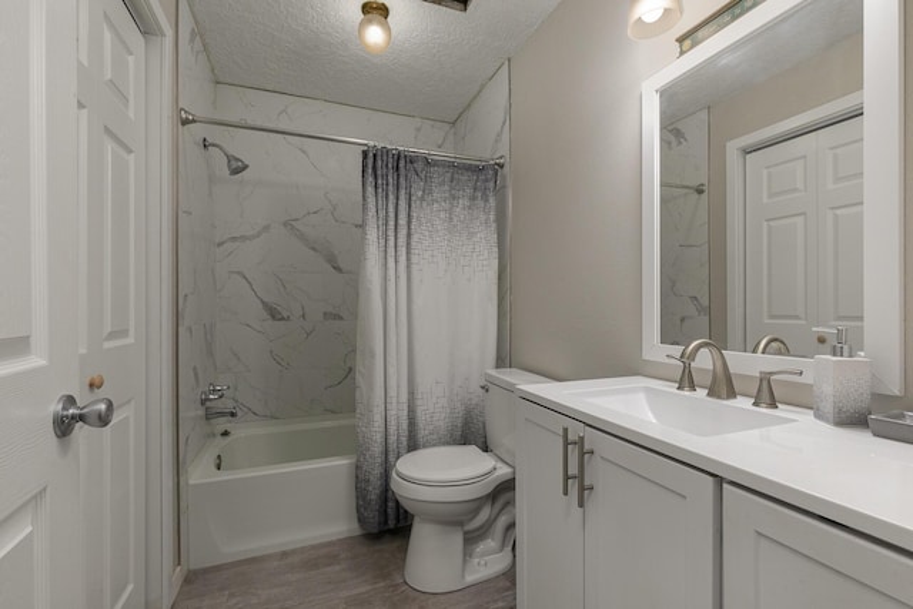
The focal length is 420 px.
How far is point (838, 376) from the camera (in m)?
0.801
